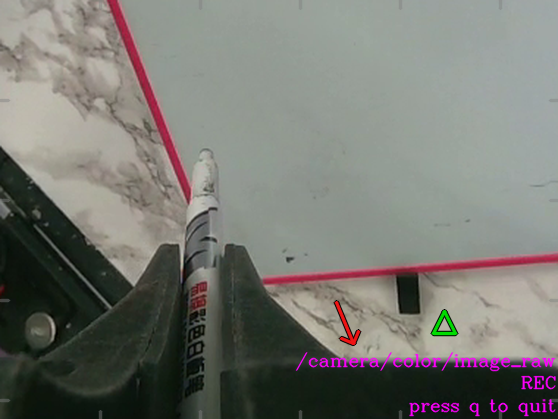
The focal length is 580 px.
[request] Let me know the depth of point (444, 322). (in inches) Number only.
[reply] 14.9
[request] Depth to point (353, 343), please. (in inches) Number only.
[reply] 15.4
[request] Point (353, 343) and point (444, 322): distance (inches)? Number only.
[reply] 2.3
